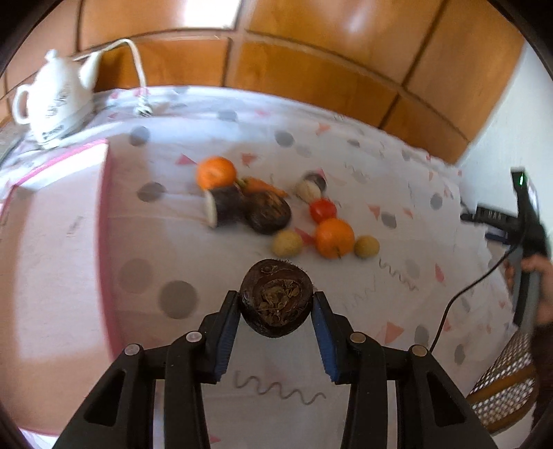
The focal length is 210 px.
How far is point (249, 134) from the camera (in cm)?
29.1
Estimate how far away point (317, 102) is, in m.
0.39
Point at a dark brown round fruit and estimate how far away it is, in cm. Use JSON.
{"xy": [277, 299], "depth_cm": 10.9}
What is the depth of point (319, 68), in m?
0.32
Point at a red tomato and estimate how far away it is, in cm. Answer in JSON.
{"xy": [322, 211], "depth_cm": 22.1}
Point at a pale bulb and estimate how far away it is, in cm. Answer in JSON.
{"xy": [309, 188], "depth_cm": 23.3}
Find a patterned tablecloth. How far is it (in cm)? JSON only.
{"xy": [346, 159], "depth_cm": 33.6}
